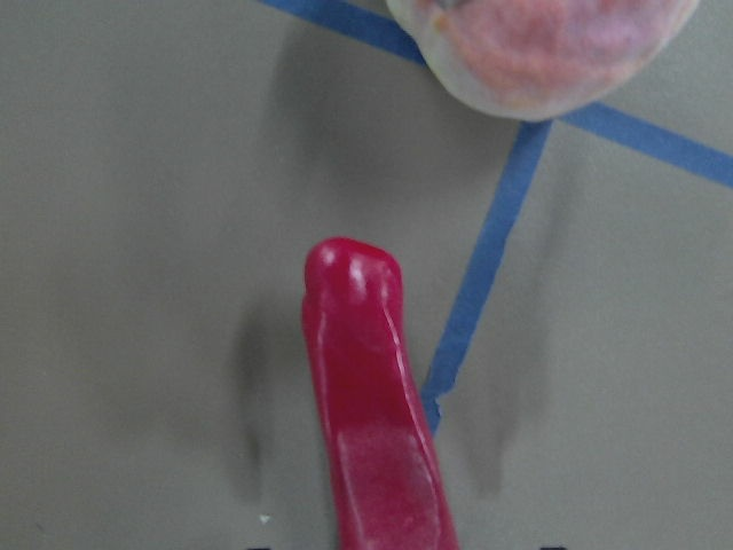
Question: In this picture, how far from the camera is point 544,387? (in meters)
Answer: About 0.176 m.

Question: In this picture, how far from the camera is point 406,501? (in meters)
Answer: About 0.138 m.

Question: In this picture, how far from the camera is point 596,105? (in meters)
Answer: About 0.174 m.

